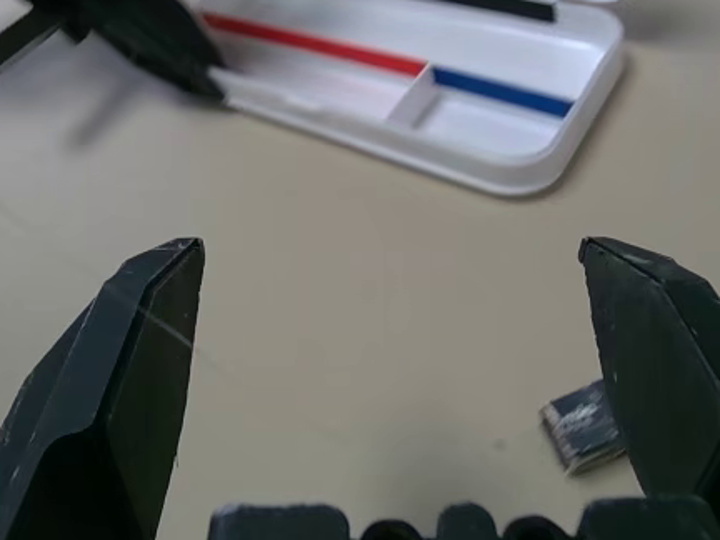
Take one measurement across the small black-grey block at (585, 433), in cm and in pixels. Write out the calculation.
Actual span ≈ 1.9 cm
Edges: (569, 393), (598, 464)
Span in pixels = √((598 - 569)² + (464 - 393)²) = 77 px
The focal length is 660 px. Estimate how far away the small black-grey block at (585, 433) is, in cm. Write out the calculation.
Depth = focal length · actual span / span in pixels = 660 · 1.9 / 77 = 16.3 cm
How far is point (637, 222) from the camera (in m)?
0.212
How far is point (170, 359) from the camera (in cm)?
10.2
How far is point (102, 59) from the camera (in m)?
0.352
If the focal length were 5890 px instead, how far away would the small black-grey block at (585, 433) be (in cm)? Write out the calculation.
Depth = focal length · actual span / span in pixels = 5890 · 1.9 / 77 = 145.3 cm
